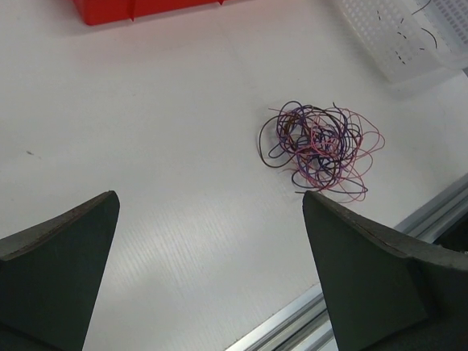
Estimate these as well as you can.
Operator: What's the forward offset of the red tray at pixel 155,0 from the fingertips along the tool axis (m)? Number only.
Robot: 0.348
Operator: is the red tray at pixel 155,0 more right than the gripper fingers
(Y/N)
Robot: N
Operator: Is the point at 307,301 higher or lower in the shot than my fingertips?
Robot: lower
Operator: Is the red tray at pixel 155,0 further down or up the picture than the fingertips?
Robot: up
